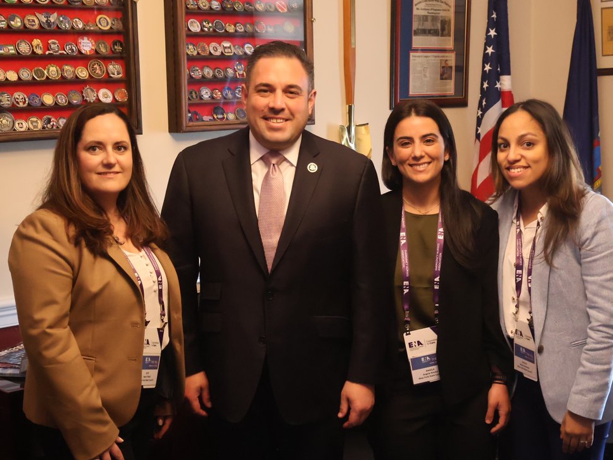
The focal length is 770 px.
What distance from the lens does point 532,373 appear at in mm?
2086

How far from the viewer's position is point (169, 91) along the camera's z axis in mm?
3015

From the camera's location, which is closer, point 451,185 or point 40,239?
point 40,239

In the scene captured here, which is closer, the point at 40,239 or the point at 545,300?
the point at 40,239

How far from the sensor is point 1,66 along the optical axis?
101 inches

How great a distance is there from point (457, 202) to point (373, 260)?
31cm

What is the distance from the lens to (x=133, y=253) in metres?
1.92

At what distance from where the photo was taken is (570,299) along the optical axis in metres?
2.03

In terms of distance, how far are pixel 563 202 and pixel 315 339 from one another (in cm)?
74

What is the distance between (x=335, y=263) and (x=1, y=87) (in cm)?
133

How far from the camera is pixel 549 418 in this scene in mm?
2111

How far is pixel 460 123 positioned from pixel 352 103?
826 millimetres

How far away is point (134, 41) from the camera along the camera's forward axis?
9.39 ft

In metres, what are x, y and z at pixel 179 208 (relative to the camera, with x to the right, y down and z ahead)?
(-0.34, -0.06, 2.05)

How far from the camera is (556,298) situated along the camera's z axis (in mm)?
2049

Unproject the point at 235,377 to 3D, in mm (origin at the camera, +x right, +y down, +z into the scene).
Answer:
(-184, 383, 2009)

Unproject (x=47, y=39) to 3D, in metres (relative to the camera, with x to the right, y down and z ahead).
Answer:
(-0.90, -0.66, 2.66)

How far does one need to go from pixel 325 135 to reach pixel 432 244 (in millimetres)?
1557

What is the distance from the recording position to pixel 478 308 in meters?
2.15

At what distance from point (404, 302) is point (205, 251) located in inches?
22.1
